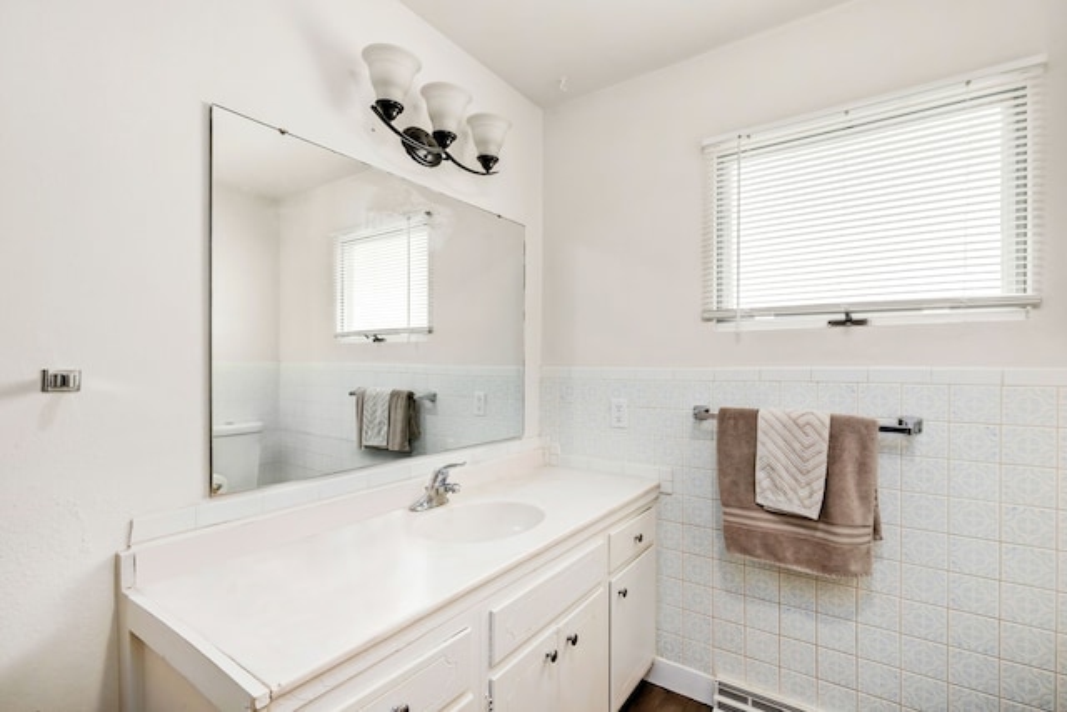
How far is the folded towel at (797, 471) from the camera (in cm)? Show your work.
Endpoints: (792, 410), (792, 515)
Physical span ≈ 32.8 cm
Apparent span = 515 − 410 = 105 px
Focal length ≈ 500 px
Distance = focal length × physical span / apparent span = 500 × 32.8 / 105 = 156.2 cm
